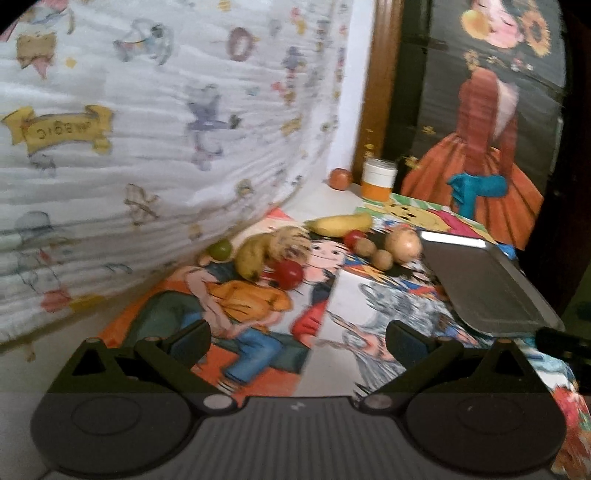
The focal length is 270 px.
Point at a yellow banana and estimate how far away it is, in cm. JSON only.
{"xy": [338, 224], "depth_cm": 41.8}
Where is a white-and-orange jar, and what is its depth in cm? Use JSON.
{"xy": [379, 180], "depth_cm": 64.1}
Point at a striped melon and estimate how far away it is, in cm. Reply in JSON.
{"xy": [292, 242], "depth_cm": 29.5}
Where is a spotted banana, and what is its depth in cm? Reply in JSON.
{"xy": [254, 254], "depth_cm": 28.2}
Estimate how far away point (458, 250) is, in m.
0.45
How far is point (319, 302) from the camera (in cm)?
27.2
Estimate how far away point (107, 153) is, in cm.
12.6
